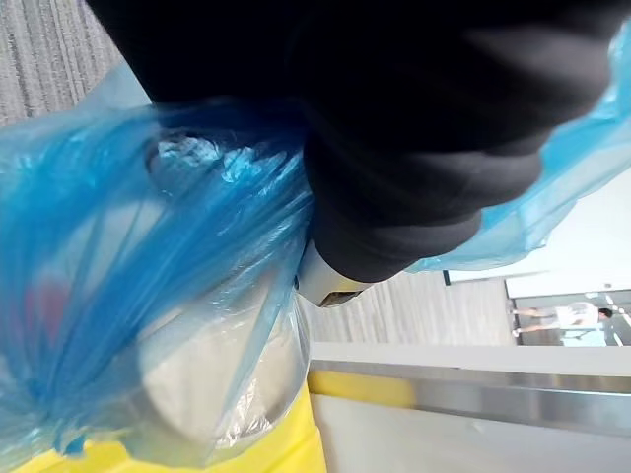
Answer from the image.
| camera range to the spot at pixel (79, 373) | 10 centimetres |
| distance from camera to the spot at pixel (189, 225) | 9 centimetres |
| camera range to the bag at (117, 295) | 10 centimetres |
| the spot at pixel (137, 113) depth from viewpoint | 10 centimetres |
| the spot at pixel (127, 117) observed depth | 10 centimetres |
| distance from camera to the spot at pixel (175, 131) | 9 centimetres |
| depth to the spot at pixel (154, 338) | 10 centimetres |
